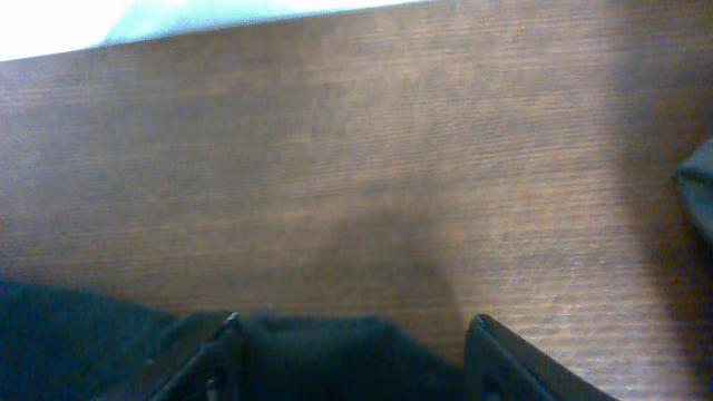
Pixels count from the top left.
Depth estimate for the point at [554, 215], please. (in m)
0.111 m
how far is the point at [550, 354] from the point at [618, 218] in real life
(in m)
0.046 m
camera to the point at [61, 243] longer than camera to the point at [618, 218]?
yes
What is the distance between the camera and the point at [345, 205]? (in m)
0.124 m
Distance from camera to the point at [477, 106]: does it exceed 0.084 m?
yes
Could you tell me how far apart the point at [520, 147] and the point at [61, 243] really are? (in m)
0.172 m
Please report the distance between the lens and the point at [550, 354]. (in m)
0.100 m
